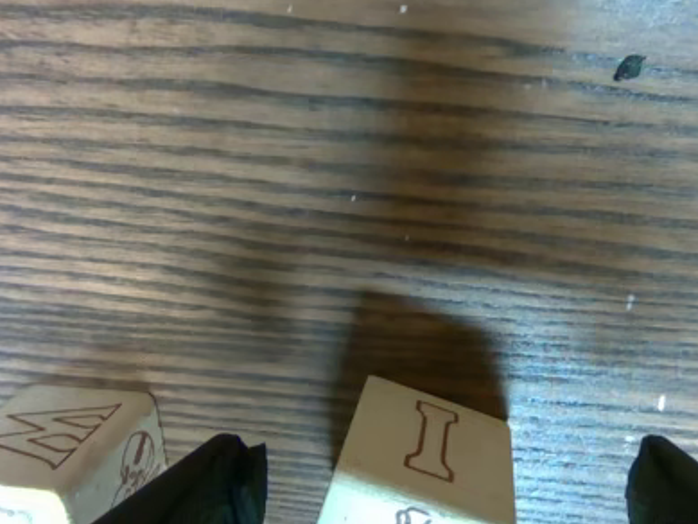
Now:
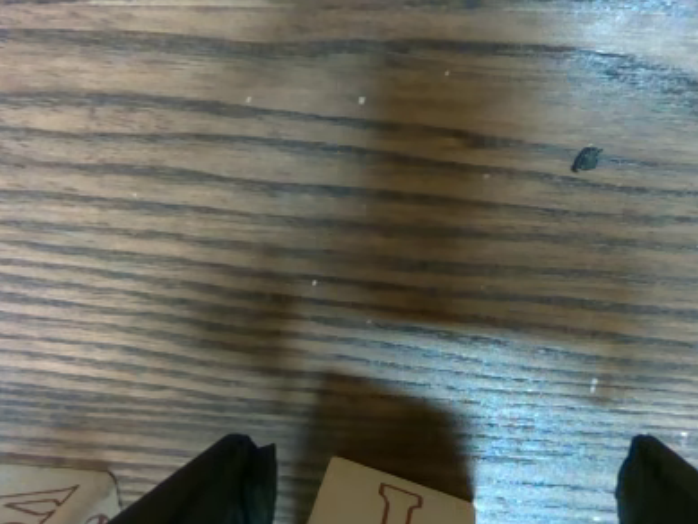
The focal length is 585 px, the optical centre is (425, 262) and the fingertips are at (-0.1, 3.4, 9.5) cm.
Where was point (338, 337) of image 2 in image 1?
[375, 255]
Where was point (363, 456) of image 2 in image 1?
[400, 375]
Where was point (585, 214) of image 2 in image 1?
[626, 125]
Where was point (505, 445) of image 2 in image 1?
[540, 364]
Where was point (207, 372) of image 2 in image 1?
[245, 292]
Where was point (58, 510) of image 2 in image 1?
[103, 424]
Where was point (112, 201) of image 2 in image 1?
[153, 117]
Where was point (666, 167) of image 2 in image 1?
out of view
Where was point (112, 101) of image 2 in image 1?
[153, 13]
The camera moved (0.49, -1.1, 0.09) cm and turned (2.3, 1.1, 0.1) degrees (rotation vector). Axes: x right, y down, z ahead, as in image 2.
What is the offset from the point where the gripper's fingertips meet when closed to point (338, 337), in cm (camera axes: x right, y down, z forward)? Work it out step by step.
In image 1: (375, 255)
Lens distortion: small
With the camera's turn undone = (375, 255) rotated by (-2.3, -1.1, -0.1) degrees = (364, 279)
Disparity in y = 279 - 337 = -58 px
Pixels from centre = 279 - 262 = 17 px
Depth = (focal length * move down - pixels from centre * move ahead) / disparity = (585 * (-1.1) - 17 * 0.09) / (-58) = (-643.5 - 1.53) / (-58) = -645.03 / (-58) = 11.1 cm
Right of the camera = (x - centre x) * depth / focal length = (338 - 425) * 11.1 / 585 = -1.7 cm
Down from the camera = (y - centre y) * depth / focal length = (337 - 262) * 11.1 / 585 = 1.4 cm
Offset = (right, down, depth) - fingertips = (-1.7, 1.4, 11.1) - (-0.1, 3.4, 9.5) = (-1.6, -2.0, 1.6) cm
Would the fingertips close on that exact spot? no
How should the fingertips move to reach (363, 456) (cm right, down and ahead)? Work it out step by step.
In image 1: (400, 375)
Lens distortion: small
With the camera's turn undone = (400, 375) rotated by (-2.3, -1.1, -0.1) degrees = (389, 400)
Disparity in y = 400 - 456 = -56 px
Pixels from centre = 400 - 262 = 138 px
Depth = (focal length * move down - pixels from centre * move ahead) / disparity = (585 * (-1.1) - 138 * 0.09) / (-56) = (-643.5 - 12.42) / (-56) = -655.92 / (-56) = 11.7 cm
Right of the camera = (x - centre x) * depth / focal length = (363 - 425) * 11.7 / 585 = -1.2 cm
Down from the camera = (y - centre y) * depth / focal length = (456 - 262) * 11.7 / 585 = 3.9 cm
Offset = (right, down, depth) - fingertips = (-1.2, 3.9, 11.7) - (-0.1, 3.4, 9.5) = (-1.1, 0.5, 2.2) cm
Would the fingertips close on that exact spot? no
